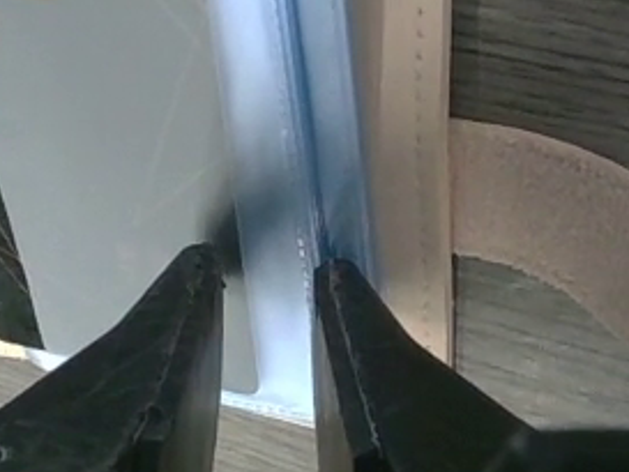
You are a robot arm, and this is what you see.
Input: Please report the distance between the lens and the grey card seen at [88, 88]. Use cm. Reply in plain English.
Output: From where the picture was taken, the grey card seen at [88, 88] is about 14.2 cm away.
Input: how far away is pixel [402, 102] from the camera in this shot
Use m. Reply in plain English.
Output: In camera coordinates, pixel [402, 102] has a depth of 0.131 m.
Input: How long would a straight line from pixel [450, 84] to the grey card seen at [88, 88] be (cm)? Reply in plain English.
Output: The direct distance between pixel [450, 84] and the grey card seen at [88, 88] works out to 5.2 cm.
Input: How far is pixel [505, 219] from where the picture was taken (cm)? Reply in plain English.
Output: Pixel [505, 219] sits 13.7 cm from the camera.
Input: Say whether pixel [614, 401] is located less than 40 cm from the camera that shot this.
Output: yep
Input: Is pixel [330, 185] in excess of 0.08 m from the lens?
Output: yep
